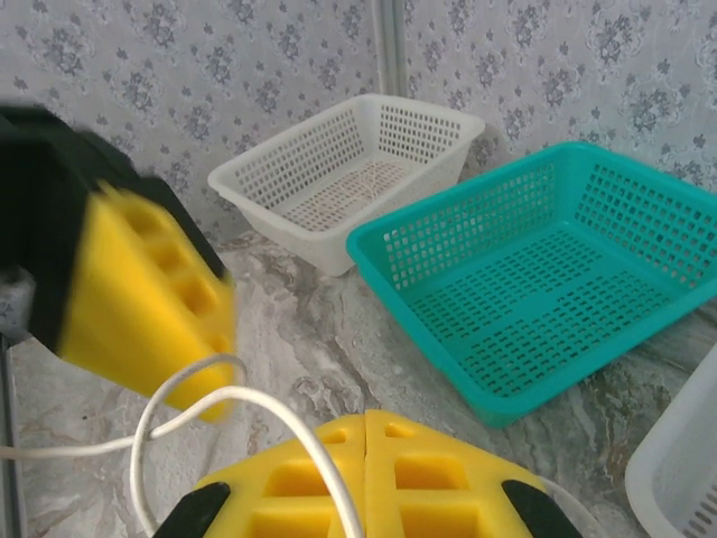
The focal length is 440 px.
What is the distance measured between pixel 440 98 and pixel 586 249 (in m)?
0.352

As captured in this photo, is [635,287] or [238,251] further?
[238,251]

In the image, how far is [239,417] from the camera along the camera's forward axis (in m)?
0.447

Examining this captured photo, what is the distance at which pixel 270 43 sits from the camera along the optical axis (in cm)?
63.9

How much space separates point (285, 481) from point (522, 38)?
2.069ft

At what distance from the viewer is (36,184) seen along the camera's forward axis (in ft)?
0.377

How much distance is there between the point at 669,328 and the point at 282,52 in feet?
2.044

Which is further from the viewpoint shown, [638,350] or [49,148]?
[638,350]

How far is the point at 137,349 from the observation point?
0.115m

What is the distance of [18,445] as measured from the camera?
0.456m

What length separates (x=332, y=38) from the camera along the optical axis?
693 mm

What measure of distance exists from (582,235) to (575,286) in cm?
9.7

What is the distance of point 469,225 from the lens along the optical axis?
53.7cm

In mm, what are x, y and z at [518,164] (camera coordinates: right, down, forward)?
(194, -129, 535)

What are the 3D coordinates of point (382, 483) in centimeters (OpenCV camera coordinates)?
(0.3, 3.1, 6.3)

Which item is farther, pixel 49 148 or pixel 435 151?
pixel 435 151

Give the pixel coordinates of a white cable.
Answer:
(241, 393)

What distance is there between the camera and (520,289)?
1.705 feet
